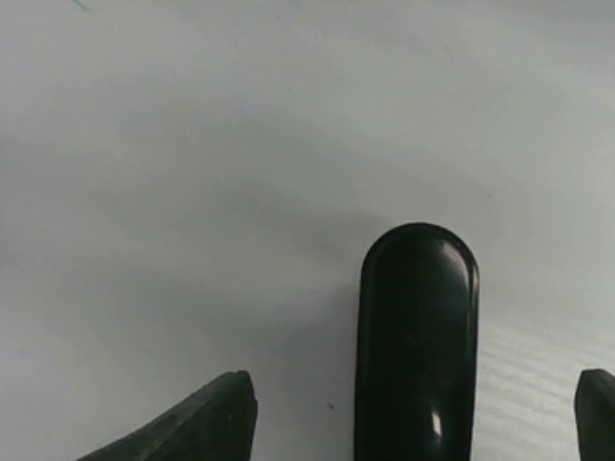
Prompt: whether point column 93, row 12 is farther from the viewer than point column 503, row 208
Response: Yes

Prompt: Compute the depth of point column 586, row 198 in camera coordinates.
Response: Close to 0.232 meters.

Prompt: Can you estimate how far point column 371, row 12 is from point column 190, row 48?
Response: About 0.065 meters apart.

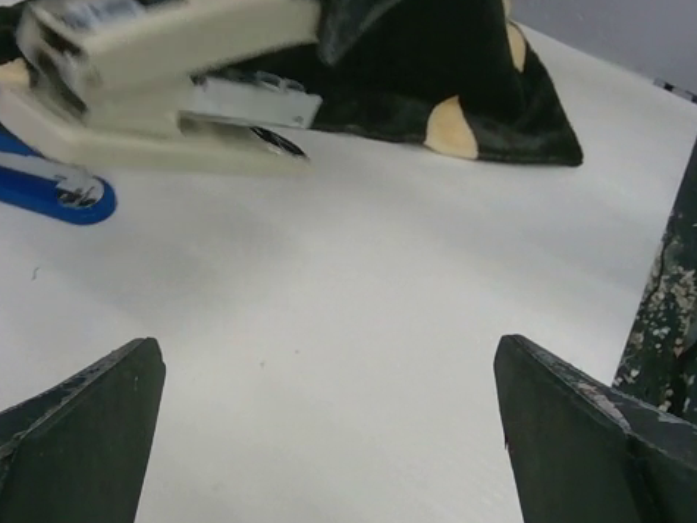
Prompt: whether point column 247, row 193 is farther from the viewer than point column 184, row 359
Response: Yes

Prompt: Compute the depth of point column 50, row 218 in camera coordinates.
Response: Close to 0.376 meters.

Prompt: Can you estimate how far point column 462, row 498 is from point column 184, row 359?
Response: About 0.159 meters apart.

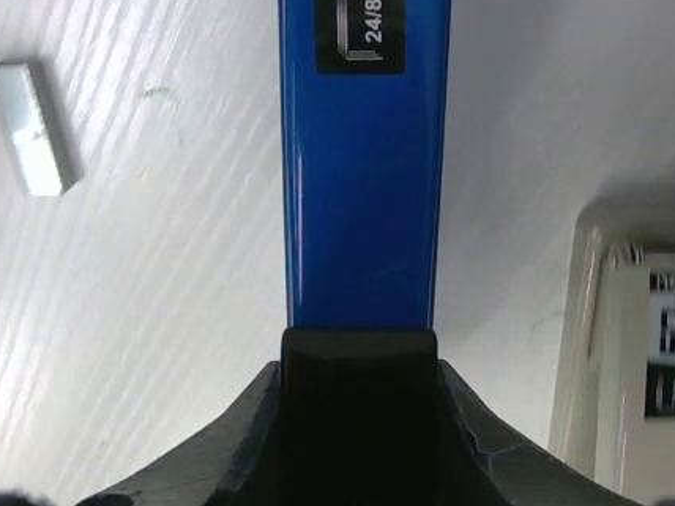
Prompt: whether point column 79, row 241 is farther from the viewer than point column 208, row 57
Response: Yes

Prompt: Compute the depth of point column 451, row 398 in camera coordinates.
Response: Close to 0.115 meters.

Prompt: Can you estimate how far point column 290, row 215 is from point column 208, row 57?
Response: About 0.097 meters apart.

